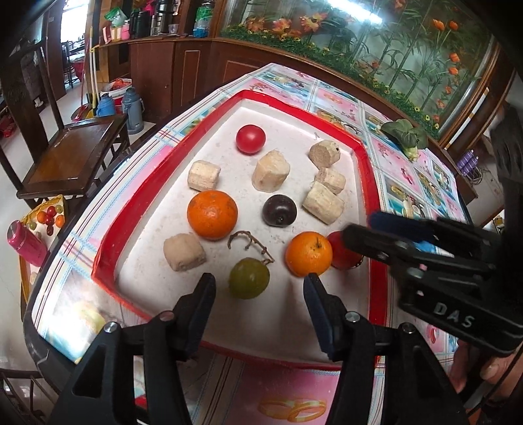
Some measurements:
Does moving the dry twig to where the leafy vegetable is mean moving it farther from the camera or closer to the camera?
Farther.
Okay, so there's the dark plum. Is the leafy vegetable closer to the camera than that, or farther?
Farther.
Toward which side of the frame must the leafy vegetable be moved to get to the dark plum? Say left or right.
Left.
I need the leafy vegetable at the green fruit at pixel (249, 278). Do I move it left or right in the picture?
Left.
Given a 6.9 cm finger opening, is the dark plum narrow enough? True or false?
True.
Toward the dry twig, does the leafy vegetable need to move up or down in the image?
Down.
